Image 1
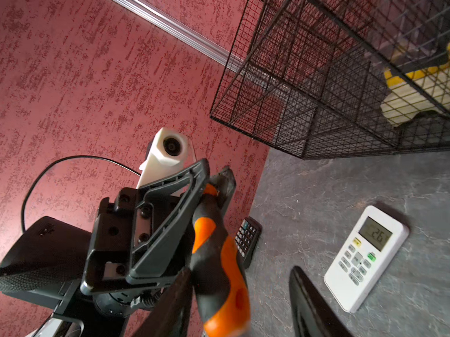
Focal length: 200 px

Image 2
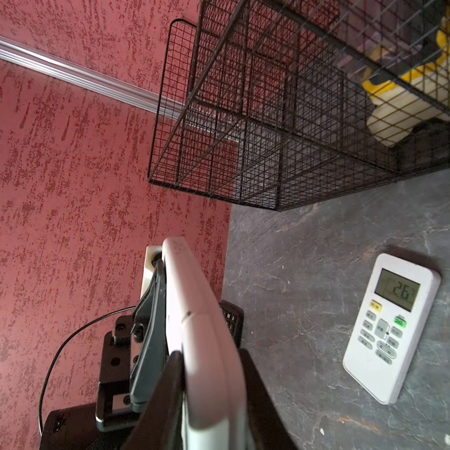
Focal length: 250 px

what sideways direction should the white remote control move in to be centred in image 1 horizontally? left
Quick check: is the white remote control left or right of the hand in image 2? right
